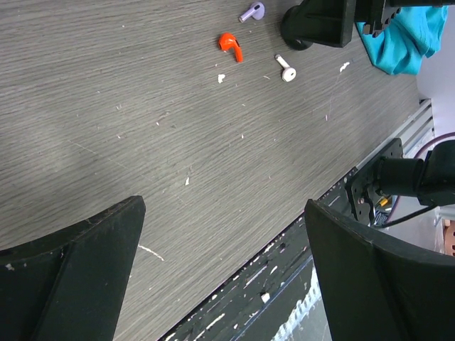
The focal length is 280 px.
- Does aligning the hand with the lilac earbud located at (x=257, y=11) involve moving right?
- Yep.
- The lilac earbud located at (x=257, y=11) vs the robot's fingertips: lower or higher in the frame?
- Higher.
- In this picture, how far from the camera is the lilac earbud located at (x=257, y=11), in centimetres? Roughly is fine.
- 28 centimeters.
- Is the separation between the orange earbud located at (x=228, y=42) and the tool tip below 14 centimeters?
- Nope.
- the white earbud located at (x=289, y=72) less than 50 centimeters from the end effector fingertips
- Yep.
